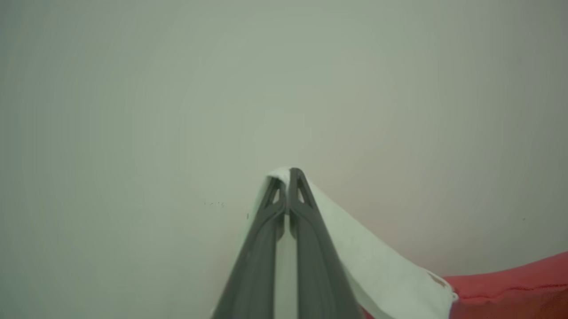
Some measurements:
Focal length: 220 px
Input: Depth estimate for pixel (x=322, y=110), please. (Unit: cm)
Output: 31.3
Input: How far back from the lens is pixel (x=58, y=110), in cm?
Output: 17.3
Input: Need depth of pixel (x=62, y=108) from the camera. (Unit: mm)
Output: 174
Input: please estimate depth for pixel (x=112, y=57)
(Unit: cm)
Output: 18.2
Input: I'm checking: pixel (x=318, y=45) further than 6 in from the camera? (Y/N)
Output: Y.
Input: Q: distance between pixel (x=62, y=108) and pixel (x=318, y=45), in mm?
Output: 279
